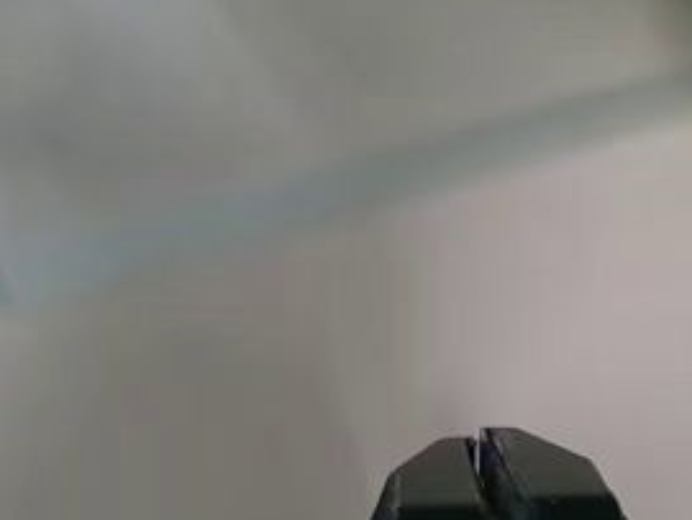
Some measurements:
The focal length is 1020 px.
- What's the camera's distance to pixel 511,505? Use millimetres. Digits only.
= 74
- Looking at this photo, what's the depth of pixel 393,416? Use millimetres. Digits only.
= 126
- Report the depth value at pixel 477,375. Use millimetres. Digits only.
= 133
